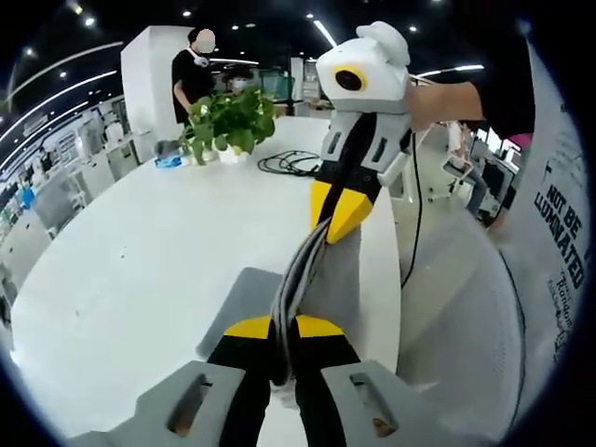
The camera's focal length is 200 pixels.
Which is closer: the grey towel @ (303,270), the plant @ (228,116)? the grey towel
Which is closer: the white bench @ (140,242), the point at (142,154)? the white bench @ (140,242)
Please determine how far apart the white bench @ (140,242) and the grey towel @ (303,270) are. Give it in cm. about 46.0 cm
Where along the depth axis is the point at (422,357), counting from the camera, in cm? about 20.4 cm
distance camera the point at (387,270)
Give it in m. about 0.343 m
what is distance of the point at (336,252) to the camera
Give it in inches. about 6.8 in
